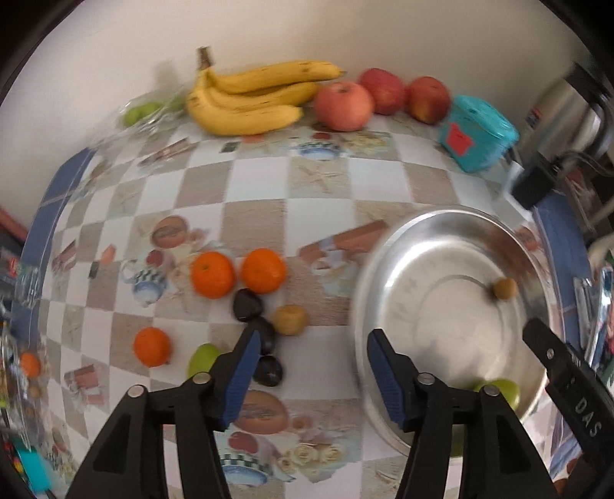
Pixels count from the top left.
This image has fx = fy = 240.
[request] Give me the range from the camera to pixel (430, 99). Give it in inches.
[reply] 9.3 inches
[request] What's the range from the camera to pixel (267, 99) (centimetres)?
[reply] 25.2 centimetres
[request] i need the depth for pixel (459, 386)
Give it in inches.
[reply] 6.5 inches
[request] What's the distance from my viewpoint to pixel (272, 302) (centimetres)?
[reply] 19.6 centimetres
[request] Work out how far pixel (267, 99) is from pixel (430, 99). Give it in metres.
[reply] 0.230 metres
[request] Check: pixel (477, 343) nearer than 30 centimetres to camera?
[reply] yes
